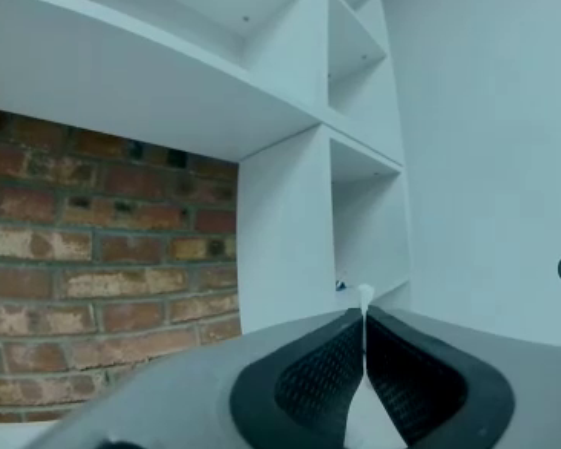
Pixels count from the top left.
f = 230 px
The surface at <445, 259> and the surface at <400, 183>: distance? Answer in cm.
Answer: Looks like 39.4 centimeters.
Where along the depth axis is the surface at <267, 77>, counting from the camera? Answer in cm.
Answer: About 37.1 centimeters.
What's the 3D distance the surface at <267, 77> to the surface at <471, 88>? Answer in cm.
Answer: My estimate is 71.3 centimeters.
How far away from the viewer does the surface at <400, 183> sit? Answer in cm.
Answer: I'd estimate 45.0 centimeters.
Find the distance between the surface at <471, 88> and the camera. Answer in cm.
Answer: Estimated at 52.4 centimeters.
Tell me how far into the scene the surface at <319, 92> sits, measured from the camera. Answer in cm.
Answer: That's 28.8 centimeters.
